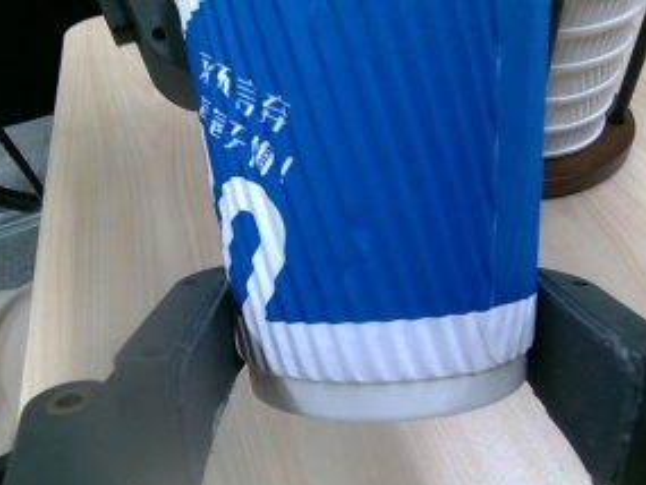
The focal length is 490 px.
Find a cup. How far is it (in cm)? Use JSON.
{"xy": [370, 98], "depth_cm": 6.1}
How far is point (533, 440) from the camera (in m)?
0.17
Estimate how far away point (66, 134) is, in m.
0.34
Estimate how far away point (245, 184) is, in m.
0.07
